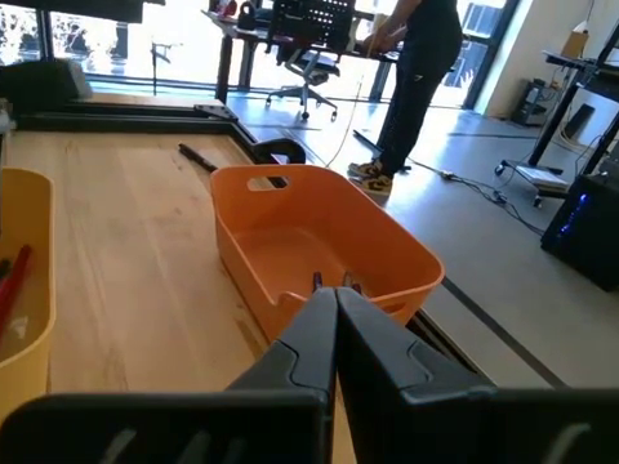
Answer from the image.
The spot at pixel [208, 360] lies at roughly 12.0 inches from the camera.
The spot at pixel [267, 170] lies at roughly 16.7 inches from the camera.
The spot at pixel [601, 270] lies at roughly 90.8 inches from the camera.
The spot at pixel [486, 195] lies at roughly 121.2 inches from the camera.
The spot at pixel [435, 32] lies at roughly 85.3 inches from the camera.
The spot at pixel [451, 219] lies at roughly 102.9 inches from the camera.
